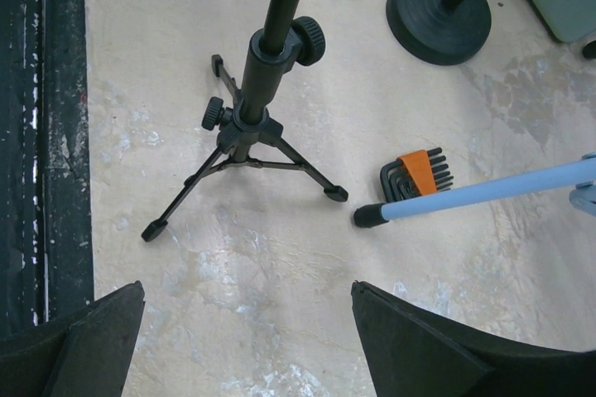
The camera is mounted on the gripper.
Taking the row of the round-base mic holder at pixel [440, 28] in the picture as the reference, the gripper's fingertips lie below it.
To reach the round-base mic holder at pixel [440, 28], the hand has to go right.
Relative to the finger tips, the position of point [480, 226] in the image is higher.
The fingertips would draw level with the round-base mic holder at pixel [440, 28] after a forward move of 28.9 cm.
